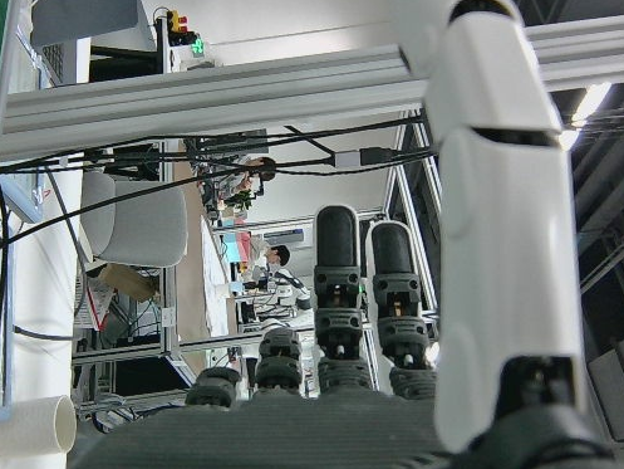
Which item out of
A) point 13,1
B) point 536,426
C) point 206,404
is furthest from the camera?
point 13,1

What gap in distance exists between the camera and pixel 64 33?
1139 millimetres

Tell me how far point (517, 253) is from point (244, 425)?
6.4cm

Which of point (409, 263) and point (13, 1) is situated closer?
point (409, 263)

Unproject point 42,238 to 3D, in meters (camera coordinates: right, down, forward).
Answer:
(-0.509, 0.007, 1.072)

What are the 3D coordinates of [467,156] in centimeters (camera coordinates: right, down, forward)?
(3.0, -1.5, 11.5)

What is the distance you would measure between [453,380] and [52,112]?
523 mm

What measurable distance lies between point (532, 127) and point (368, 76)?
0.458 metres

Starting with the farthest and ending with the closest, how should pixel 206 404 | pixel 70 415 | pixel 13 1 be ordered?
pixel 70 415, pixel 13 1, pixel 206 404

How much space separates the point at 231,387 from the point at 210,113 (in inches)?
14.90

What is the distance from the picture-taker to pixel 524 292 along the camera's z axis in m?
0.105

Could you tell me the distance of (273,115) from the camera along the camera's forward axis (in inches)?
21.61

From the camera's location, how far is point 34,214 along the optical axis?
2.758ft

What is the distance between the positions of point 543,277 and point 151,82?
1.682 feet

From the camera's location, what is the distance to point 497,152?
0.366ft

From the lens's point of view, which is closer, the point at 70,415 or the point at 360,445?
the point at 360,445

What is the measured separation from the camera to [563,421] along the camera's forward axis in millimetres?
96

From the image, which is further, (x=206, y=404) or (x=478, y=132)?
(x=206, y=404)

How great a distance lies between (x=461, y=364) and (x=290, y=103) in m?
0.465

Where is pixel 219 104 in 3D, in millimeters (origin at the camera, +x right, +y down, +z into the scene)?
(-88, -122, 547)

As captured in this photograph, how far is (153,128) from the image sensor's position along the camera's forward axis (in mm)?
541

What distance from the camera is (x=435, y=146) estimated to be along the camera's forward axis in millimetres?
128

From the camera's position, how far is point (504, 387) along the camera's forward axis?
10.3 centimetres
